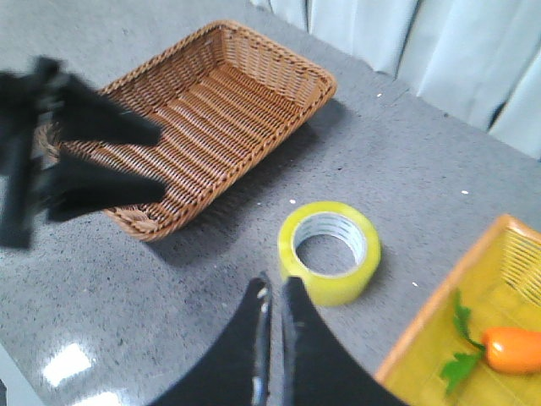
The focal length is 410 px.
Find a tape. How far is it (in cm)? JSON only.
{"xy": [335, 219], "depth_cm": 47.9}
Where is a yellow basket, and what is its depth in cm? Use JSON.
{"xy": [496, 277], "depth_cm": 45.2}
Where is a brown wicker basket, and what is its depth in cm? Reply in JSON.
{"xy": [228, 92], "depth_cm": 62.6}
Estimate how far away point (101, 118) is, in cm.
29.1
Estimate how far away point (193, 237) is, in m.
0.505
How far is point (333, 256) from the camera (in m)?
0.493
